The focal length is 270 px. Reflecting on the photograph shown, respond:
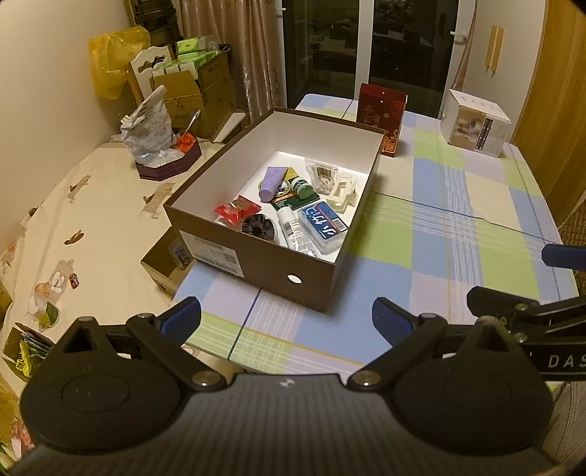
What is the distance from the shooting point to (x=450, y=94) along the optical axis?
2.069 ft

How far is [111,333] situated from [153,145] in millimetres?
1189

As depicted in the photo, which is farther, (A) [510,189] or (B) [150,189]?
(B) [150,189]

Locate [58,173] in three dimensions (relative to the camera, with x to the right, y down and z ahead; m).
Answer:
(-1.285, -0.339, 1.095)

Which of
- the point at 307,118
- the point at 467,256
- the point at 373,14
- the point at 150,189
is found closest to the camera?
the point at 467,256

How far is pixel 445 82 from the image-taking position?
142.9 cm

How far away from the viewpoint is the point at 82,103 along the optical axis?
1076 mm

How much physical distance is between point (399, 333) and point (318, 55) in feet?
6.792

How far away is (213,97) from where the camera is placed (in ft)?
3.990

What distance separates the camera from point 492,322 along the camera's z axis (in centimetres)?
7.5

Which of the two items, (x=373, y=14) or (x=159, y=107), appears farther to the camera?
(x=373, y=14)

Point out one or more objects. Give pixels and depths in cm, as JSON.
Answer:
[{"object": "white carton", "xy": [475, 123], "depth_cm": 58.5}, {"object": "dark scrunchie", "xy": [258, 227], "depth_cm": 43.4}, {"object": "red gift box", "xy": [382, 119], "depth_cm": 55.6}, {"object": "shoebox", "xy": [256, 252], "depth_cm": 32.8}, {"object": "red snack packet", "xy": [237, 211], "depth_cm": 46.3}, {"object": "blue-labelled case", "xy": [322, 226], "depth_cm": 43.5}]

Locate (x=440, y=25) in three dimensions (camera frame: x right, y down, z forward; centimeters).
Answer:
(98.4, -135.0, 116.9)

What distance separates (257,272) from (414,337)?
299 mm

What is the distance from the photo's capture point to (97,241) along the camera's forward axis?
2.746 ft

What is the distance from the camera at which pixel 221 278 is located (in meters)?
0.411

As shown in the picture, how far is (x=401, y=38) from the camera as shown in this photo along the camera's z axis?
4.479 feet

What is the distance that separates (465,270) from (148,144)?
1.206 meters
